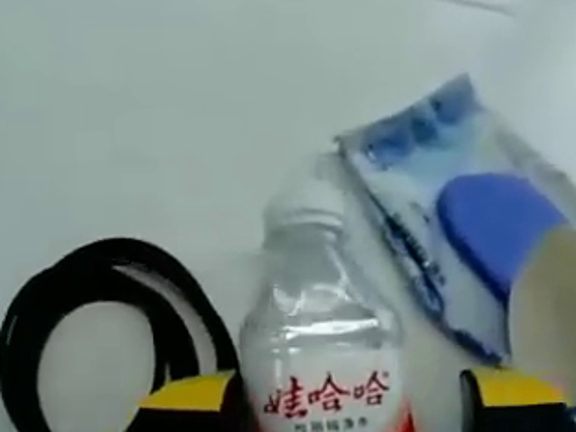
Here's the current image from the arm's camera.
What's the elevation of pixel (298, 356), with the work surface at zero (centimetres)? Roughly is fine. Its height is 5 cm.
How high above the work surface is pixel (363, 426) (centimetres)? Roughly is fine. Its height is 6 cm.
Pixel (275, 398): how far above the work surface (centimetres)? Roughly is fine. It's 5 cm up.
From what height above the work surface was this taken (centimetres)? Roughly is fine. The camera is at 16 cm.
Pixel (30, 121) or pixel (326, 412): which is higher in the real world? Pixel (326, 412) is higher.
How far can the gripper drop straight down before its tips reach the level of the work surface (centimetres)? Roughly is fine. The drop is 3 cm.
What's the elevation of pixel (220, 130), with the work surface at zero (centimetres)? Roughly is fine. It's 0 cm up.
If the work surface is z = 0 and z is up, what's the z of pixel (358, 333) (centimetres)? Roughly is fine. It's 5 cm up.
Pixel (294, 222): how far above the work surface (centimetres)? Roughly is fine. Its height is 4 cm.
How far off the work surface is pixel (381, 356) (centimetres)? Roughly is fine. Its height is 6 cm.
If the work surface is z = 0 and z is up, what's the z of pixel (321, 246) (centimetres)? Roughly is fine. It's 4 cm up.
